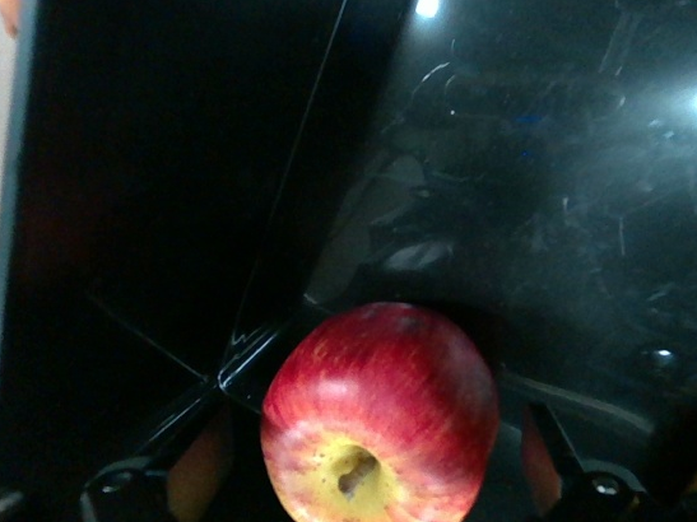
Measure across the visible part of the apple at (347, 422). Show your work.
Real size ≈ 6.8 cm
Endpoints: (261, 422), (497, 422)
Size in pixels = 497 - 261 = 236 px
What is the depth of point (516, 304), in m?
0.174
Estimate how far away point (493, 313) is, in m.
0.177
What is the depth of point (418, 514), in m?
0.127
